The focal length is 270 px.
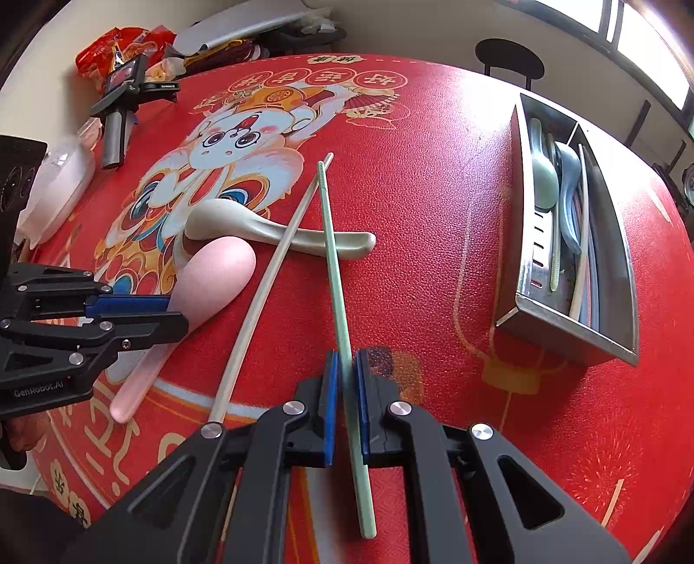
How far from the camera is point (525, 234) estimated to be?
0.358 ft

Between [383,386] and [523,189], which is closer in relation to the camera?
[383,386]

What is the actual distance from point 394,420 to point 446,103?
0.321 metres

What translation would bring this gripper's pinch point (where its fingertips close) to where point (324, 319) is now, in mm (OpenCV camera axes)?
(-12, -20, 14)

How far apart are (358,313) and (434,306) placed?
1.66 inches

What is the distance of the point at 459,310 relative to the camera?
13.9 cm

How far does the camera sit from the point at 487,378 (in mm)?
121

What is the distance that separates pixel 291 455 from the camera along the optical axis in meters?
0.066

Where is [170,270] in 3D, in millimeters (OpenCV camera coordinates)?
(-130, -14, 168)

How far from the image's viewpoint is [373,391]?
3.58 inches

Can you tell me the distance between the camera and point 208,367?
5.33 inches

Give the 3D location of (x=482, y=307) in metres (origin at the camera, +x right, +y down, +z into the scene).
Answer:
(0.078, 0.011, 0.138)

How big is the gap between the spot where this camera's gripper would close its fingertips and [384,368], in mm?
19

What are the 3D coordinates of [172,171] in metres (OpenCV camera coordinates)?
(-0.188, -0.128, 0.226)

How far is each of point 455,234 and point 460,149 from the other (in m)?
0.103

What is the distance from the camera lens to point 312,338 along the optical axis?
0.139 metres

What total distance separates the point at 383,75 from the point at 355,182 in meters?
0.250

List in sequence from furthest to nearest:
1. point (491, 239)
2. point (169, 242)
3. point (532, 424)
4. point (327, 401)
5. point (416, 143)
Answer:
1. point (416, 143)
2. point (169, 242)
3. point (491, 239)
4. point (532, 424)
5. point (327, 401)

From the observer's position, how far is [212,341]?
0.142m

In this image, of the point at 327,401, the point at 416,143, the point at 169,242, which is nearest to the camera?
the point at 327,401

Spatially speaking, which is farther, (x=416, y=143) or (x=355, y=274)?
(x=416, y=143)

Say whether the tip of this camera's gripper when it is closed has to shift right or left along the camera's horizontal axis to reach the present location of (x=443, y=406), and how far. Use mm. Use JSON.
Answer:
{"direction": "right", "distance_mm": 48}

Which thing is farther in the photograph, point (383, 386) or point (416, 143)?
point (416, 143)

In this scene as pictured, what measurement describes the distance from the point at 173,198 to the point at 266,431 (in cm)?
23.2

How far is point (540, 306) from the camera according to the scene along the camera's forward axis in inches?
3.67

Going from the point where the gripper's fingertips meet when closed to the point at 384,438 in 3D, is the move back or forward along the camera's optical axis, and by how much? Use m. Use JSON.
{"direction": "back", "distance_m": 0.058}

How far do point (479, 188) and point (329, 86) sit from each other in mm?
243
